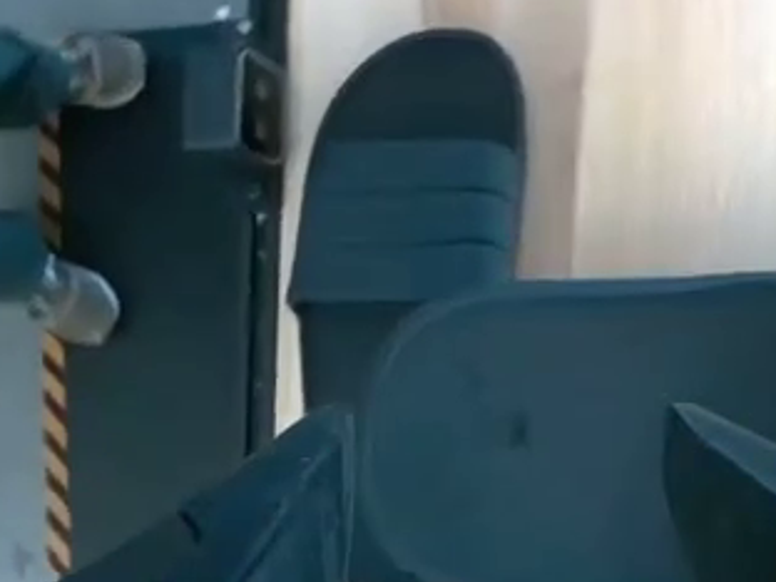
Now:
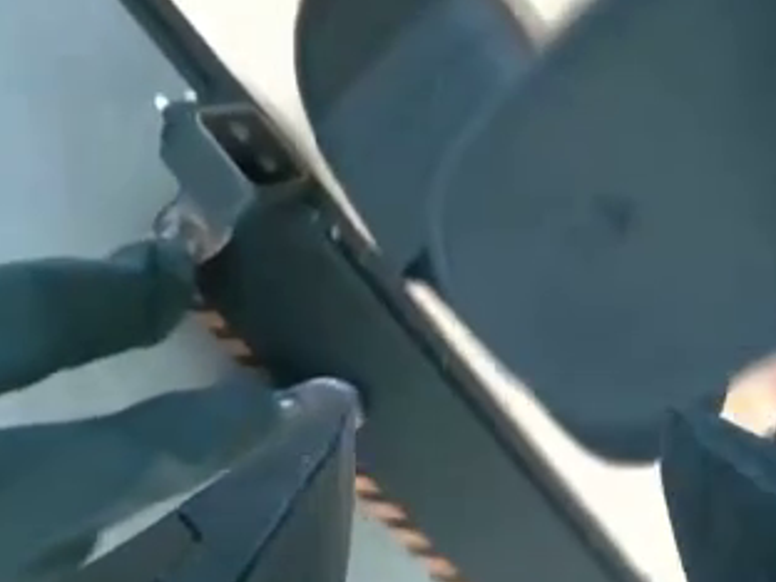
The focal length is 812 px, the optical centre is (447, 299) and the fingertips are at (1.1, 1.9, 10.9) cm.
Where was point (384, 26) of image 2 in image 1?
[433, 122]
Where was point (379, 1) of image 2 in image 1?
[444, 102]
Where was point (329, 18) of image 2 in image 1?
[398, 78]
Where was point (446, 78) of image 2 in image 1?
[446, 198]
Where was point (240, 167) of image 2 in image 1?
[241, 119]
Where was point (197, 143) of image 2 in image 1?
[227, 74]
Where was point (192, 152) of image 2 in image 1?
[216, 77]
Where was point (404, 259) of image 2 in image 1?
[303, 295]
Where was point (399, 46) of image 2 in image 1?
[432, 146]
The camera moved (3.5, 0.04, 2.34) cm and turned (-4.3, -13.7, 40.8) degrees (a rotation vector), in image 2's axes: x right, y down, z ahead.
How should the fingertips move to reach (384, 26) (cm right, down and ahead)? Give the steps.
Same point in image 1: (433, 122)
Lens distortion: small
Without the rotation = (433, 122) rotated by (4.3, 13.7, -40.8) degrees = (477, 47)
Disparity in x = 477 - 384 = 93 px
Pixels from centre = 477 - 447 = 30 px
Depth = (focal length * move right - pixels from centre * move ahead) / disparity = (812 * 3.5 - 30 * 2.34) / 93 = (2842 - 70.2) / 93 = 2771.8 / 93 = 29.8 cm
Right of the camera = (x - centre x) * depth / focal length = (384 - 447) * 29.8 / 812 = -2.3 cm
Down from the camera = (y - centre y) * depth / focal length = (26 - 299) * 29.8 / 812 = -10.0 cm
From the fingertips = (right, down, depth) - fingertips = (-2.3, -10.0, 29.8) - (1.1, 1.9, 10.9) = (-3.4, -11.9, 18.9) cm
Would closing now pinch that exact spot? no
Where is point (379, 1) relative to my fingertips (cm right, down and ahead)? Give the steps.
Same point in image 1: (444, 102)
Lens distortion: small
Without the rotation = (444, 102) rotated by (4.3, 13.7, -40.8) degrees = (472, 24)
Disparity in x = 472 - 379 = 93 px
Pixels from centre = 472 - 447 = 25 px
Depth = (focal length * move right - pixels from centre * move ahead) / disparity = (812 * 3.5 - 25 * 2.34) / 93 = (2842 - 58.5) / 93 = 2783.5 / 93 = 29.9 cm
Right of the camera = (x - centre x) * depth / focal length = (379 - 447) * 29.9 / 812 = -2.5 cm
Down from the camera = (y - centre y) * depth / focal length = (1 - 299) * 29.9 / 812 = -11.0 cm
From the fingertips = (right, down, depth) - fingertips = (-2.5, -11.0, 29.9) - (1.1, 1.9, 10.9) = (-3.6, -12.9, 19.0) cm
Would closing now pinch that exact spot? no
